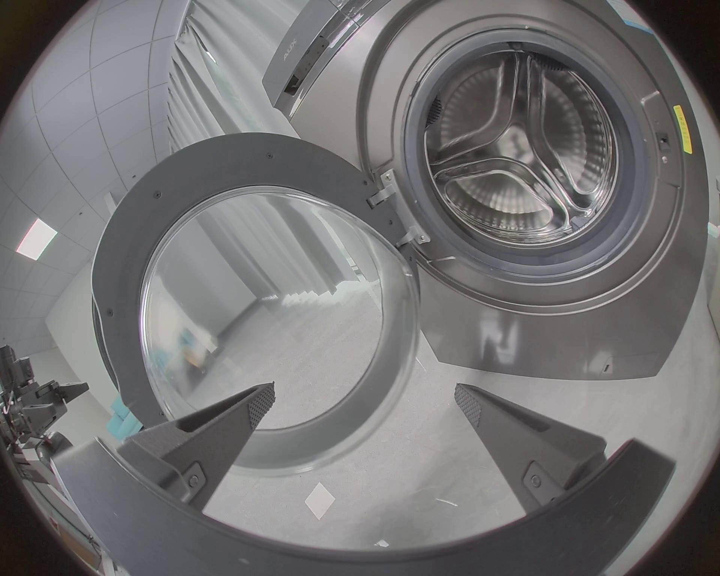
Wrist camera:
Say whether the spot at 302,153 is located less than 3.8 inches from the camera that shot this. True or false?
false
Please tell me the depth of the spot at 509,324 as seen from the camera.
11.2 inches
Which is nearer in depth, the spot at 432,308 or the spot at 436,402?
the spot at 432,308
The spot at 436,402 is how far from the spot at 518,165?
24.8 inches
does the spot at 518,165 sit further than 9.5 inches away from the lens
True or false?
true
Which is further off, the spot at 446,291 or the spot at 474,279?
the spot at 446,291
